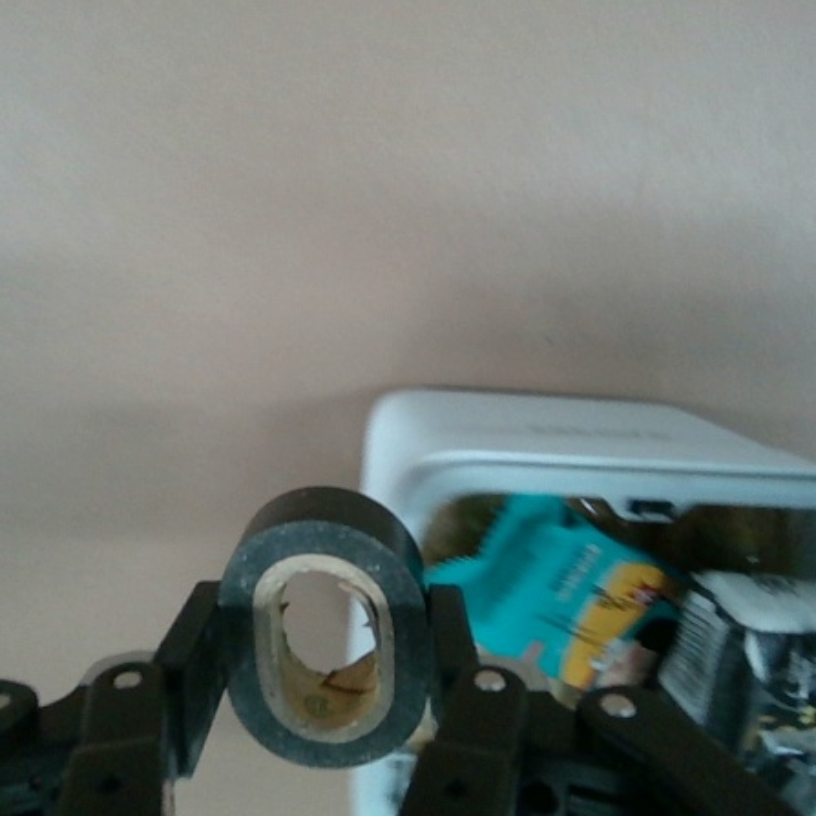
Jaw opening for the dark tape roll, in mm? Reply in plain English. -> Something like 42 mm.
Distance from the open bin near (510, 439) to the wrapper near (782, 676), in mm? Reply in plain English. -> Close to 93 mm.
